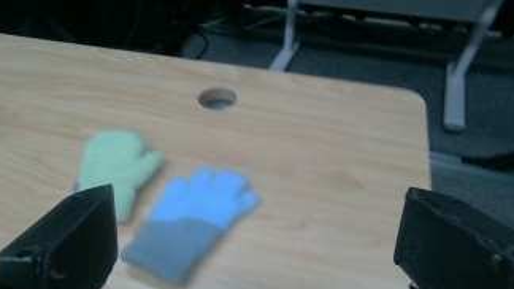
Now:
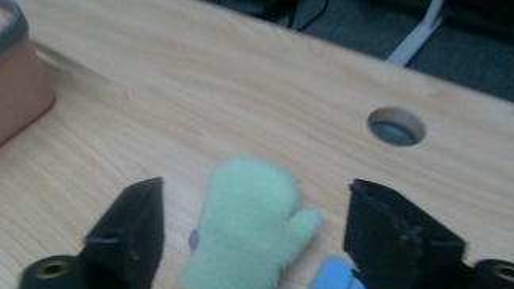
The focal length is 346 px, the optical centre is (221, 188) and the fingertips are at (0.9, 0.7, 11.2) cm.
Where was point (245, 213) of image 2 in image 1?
[108, 162]
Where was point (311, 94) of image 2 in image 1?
[159, 89]
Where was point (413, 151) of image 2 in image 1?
[229, 111]
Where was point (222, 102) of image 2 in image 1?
[94, 106]
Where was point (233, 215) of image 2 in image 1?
[100, 165]
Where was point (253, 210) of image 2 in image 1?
[113, 159]
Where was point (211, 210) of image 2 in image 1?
[85, 167]
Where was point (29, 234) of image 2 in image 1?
out of view
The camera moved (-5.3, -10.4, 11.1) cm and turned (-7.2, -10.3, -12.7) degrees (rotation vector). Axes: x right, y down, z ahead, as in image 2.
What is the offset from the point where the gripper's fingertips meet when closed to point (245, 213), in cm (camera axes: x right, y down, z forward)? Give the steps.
Match in image 1: (108, 162)
Lens distortion: small
With the camera's turn undone = (108, 162) rotated by (7.2, 10.3, 12.7) degrees = (185, 103)
Shift in y = 103 − 213 = -110 px
Pixels from centre = 103 − 188 = -85 px
Depth = (focal length × move down − pixels from centre × move ahead) / shift = (346 × (-10.4) − (-85) × 11.1) / (-110) = (-3598.4 − (-943.5)) / (-110) = -2654.9 / (-110) = 24.1 cm
Right of the camera = (x − centre x) × depth / focal length = (245 − 221) × 24.1 / 346 = 1.7 cm
Down from the camera = (y − centre y) × depth / focal length = (213 − 188) × 24.1 / 346 = 1.7 cm
From the fingertips = (right, down, depth) − fingertips = (1.7, 1.7, 24.1) − (0.9, 0.7, 11.2) = (0.8, 1.0, 12.9) cm
Between the fingers? no
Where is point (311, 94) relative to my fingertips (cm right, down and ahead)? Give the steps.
Match in image 1: (159, 89)
Lens distortion: small
With the camera's turn undone = (159, 89) rotated by (7.2, 10.3, 12.7) degrees = (249, 37)
Shift in x = 249 − 311 = -62 px
Pixels from centre = 249 − 221 = 28 px
Depth = (focal length × move right − pixels from centre × move ahead) / shift = (346 × (-5.3) − 28 × 11.1) / (-62) = (-1833.8 − 310.8) / (-62) = -2144.6 / (-62) = 34.6 cm
Right of the camera = (x − centre x) × depth / focal length = (311 − 221) × 34.6 / 346 = 9.0 cm
Down from the camera = (y − centre y) × depth / focal length = (94 − 188) × 34.6 / 346 = -9.4 cm
From the fingertips = (right, down, depth) − fingertips = (9.0, -9.4, 34.6) − (0.9, 0.7, 11.2) = (8.1, -10.1, 23.4) cm
Between the fingers? no
